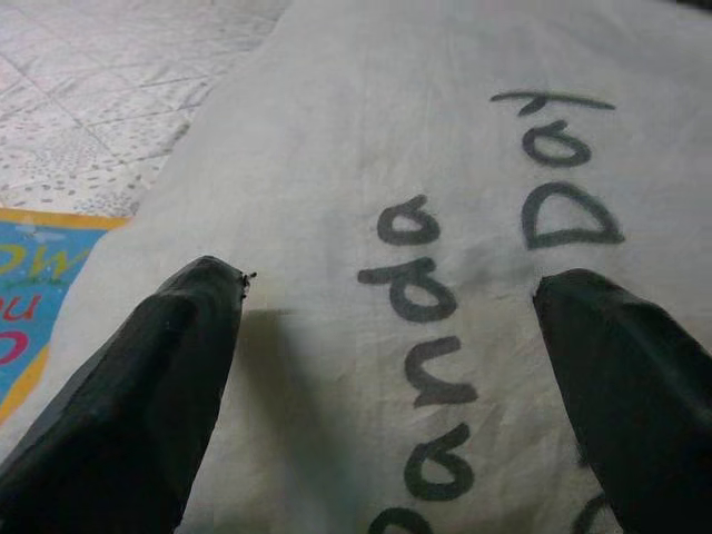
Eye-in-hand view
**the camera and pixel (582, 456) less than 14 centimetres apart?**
yes

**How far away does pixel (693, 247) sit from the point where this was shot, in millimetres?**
112 millimetres

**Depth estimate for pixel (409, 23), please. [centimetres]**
20 centimetres

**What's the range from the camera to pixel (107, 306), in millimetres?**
135 millimetres

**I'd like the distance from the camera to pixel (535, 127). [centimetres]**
14 centimetres

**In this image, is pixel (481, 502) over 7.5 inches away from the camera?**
no

